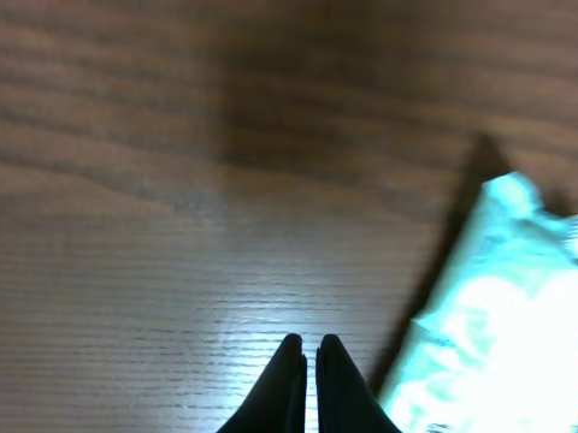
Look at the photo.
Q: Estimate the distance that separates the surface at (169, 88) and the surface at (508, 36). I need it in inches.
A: 5.1
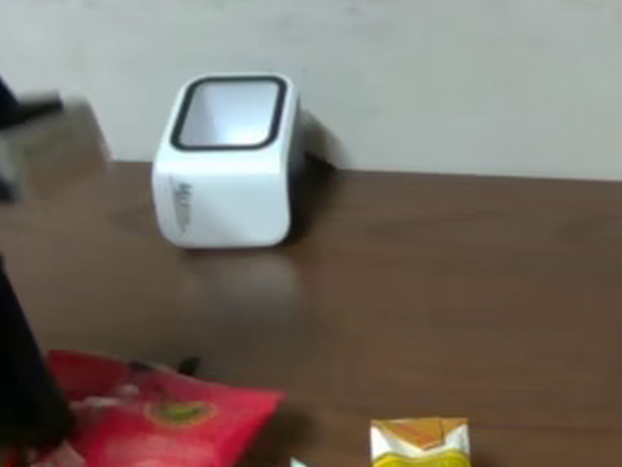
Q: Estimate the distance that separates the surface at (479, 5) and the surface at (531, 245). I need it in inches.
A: 7.2
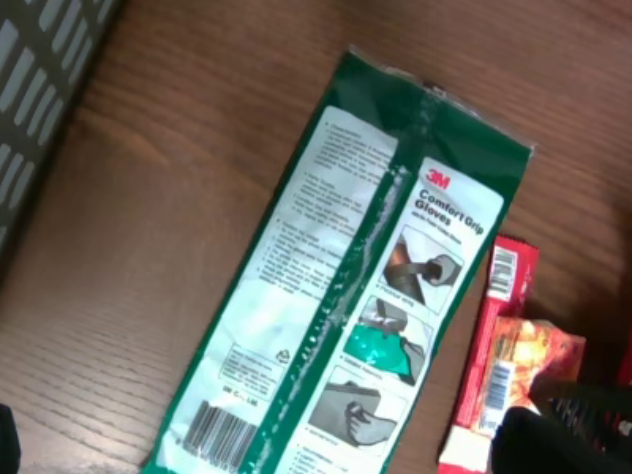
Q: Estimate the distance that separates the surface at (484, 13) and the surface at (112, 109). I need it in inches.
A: 10.0
